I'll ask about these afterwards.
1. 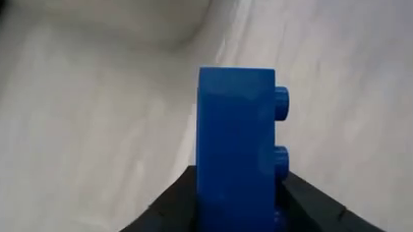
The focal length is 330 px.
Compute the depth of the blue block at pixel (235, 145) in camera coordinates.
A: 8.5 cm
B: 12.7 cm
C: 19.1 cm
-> A
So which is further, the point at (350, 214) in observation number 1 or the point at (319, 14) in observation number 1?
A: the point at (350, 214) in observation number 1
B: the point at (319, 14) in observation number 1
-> B
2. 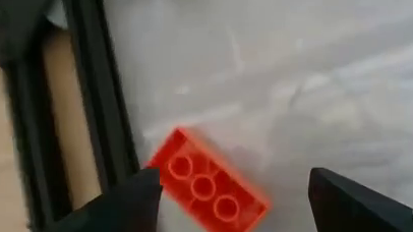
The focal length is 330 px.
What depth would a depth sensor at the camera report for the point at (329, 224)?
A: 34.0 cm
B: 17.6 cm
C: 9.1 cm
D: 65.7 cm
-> C
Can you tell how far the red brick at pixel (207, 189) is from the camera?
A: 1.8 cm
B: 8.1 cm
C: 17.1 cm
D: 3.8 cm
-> C
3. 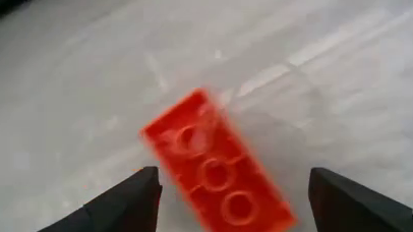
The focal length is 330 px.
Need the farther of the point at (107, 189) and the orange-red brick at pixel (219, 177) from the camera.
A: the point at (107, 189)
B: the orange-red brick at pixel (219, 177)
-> A
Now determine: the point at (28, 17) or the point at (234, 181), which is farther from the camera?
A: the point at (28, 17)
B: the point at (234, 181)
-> A
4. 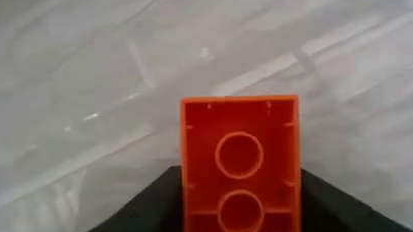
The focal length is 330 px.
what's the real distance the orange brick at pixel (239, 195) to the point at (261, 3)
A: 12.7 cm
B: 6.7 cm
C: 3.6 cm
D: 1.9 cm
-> B
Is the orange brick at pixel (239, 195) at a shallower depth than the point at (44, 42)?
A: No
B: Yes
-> B
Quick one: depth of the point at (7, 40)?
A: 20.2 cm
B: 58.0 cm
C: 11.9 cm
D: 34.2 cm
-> C
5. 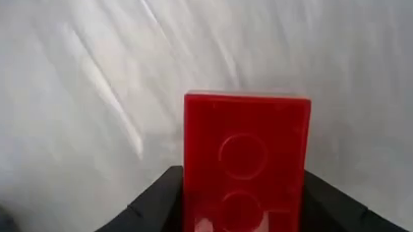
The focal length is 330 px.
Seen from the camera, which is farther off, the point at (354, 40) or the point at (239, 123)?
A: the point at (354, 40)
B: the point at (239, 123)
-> A
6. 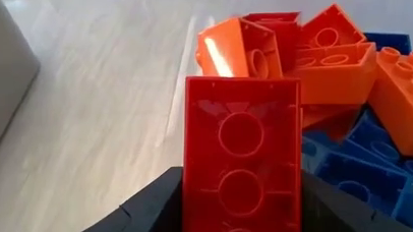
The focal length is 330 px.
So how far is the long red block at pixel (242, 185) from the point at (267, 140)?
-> 1.4 cm
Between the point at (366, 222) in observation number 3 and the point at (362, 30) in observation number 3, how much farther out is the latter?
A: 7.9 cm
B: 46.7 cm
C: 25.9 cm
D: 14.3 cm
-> A
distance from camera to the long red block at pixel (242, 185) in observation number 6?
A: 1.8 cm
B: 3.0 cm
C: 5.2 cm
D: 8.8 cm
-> D
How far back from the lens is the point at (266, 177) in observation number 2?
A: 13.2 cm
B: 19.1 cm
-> B
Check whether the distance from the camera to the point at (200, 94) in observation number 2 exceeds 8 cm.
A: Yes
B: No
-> A
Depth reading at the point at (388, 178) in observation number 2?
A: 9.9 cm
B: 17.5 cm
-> B
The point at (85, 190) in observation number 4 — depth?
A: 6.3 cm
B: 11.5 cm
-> B
